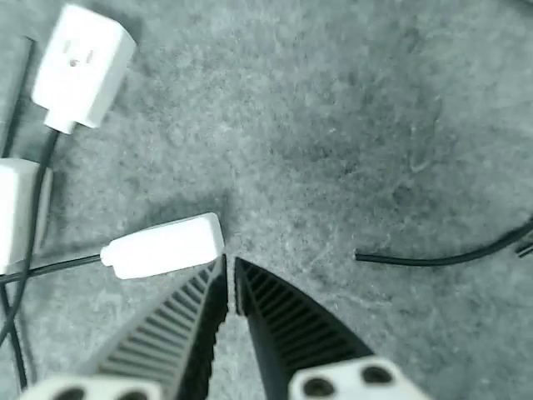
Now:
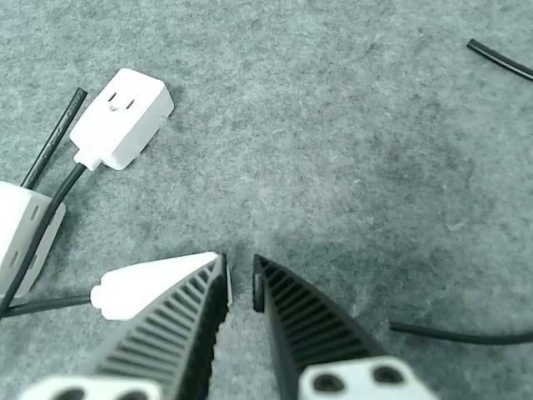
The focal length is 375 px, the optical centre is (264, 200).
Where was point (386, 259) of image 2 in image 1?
[356, 199]
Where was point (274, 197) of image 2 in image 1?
[253, 145]
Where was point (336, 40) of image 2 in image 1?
out of view
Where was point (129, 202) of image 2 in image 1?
[112, 158]
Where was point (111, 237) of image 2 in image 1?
[102, 194]
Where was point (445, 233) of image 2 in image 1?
[408, 173]
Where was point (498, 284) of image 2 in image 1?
[448, 215]
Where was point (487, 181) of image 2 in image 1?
[453, 120]
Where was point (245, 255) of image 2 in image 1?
[231, 203]
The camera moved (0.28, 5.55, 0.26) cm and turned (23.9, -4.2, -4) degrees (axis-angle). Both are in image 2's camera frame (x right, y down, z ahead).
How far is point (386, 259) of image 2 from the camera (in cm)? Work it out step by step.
In image 1: (356, 199)
Lens distortion: small
With the camera's turn undone = (356, 199) rotated by (-23.9, 4.2, 4) degrees = (391, 376)
Parallax in y = 376 − 259 = 117 px
Pixels from centre = 376 − 200 = 176 px
Depth = (focal length × move down − pixels from centre × move ahead) ÷ parallax = (375 × 5.55 − 176 × 0.26) ÷ 117 = (2081.25 − 45.76) ÷ 117 = 2035.49 ÷ 117 = 17.4 cm
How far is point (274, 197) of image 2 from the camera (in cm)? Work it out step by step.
In image 1: (253, 145)
Lens distortion: small
With the camera's turn undone = (253, 145) rotated by (-23.9, 4.2, 4) degrees = (279, 305)
Parallax in y = 305 − 197 = 108 px
Pixels from centre = 305 − 200 = 105 px
Depth = (focal length × move down − pixels from centre × move ahead) ÷ parallax = (375 × 5.55 − 105 × 0.26) ÷ 108 = (2081.25 − 27.3) ÷ 108 = 2053.95 ÷ 108 = 19.0 cm
